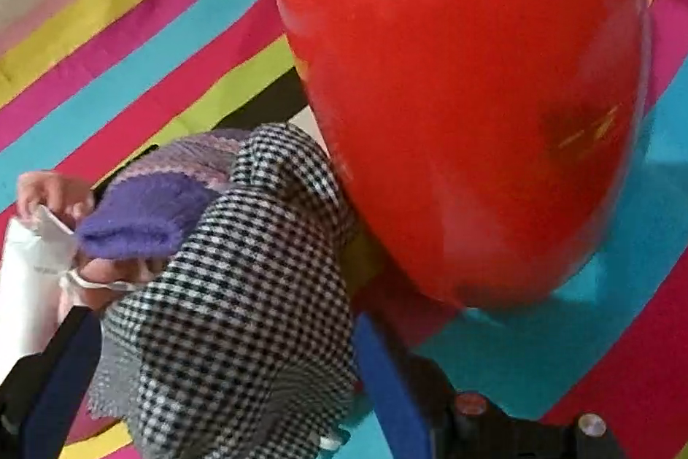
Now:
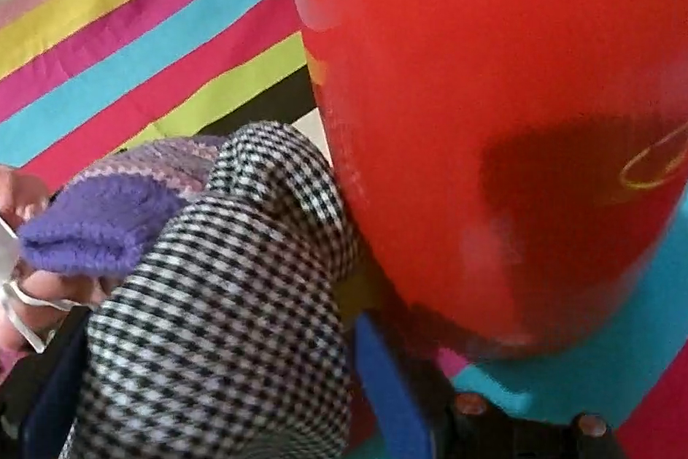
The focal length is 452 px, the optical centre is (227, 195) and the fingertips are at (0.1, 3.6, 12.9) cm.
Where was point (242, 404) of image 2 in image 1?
[268, 352]
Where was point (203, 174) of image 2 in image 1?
[226, 167]
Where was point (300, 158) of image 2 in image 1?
[303, 153]
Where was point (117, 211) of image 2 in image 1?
[158, 204]
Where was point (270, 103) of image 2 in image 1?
[281, 93]
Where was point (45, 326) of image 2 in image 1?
[102, 305]
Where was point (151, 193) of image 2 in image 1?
[184, 187]
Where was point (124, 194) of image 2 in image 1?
[162, 189]
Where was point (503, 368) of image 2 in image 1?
[494, 307]
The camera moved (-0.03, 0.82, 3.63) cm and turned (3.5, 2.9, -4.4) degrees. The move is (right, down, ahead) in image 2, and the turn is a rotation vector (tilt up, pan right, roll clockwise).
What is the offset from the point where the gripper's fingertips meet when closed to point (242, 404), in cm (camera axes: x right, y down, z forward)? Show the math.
In image 1: (268, 352)
Lens distortion: too large to triangulate
Estimated depth ≈ 8.9 cm
Right of the camera ≈ 0.3 cm
Down from the camera ≈ 4.5 cm
From the fingertips = (right, down, depth) − fingertips = (0.3, 4.5, 8.9) − (0.1, 3.6, 12.9) = (0.2, 0.9, -4.0) cm
Between the fingers? maybe
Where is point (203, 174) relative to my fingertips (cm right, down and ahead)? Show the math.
In image 1: (226, 167)
Lens distortion: small
With the camera's turn undone = (226, 167) rotated by (-3.5, -2.9, 4.4) degrees = (204, 194)
Parallax in y = 194 − 174 = 20 px
Pixels from centre = 194 − 195 = -1 px
Depth = (focal length × move down − pixels from centre × move ahead) / parallax = (452 × 0.82 − (-1) × 3.63) / 20 = (370.64 − (-3.63)) / 20 = 374.27 / 20 = 18.7 cm
Right of the camera = (x − centre x) × depth / focal length = (203 − 227) × 18.7 / 452 = -1.0 cm
Down from the camera = (y − centre y) × depth / focal length = (174 − 195) × 18.7 / 452 = -0.9 cm
From the fingertips = (right, down, depth) − fingertips = (-1.0, -0.9, 18.7) − (0.1, 3.6, 12.9) = (-1.1, -4.5, 5.8) cm
Between the fingers? no
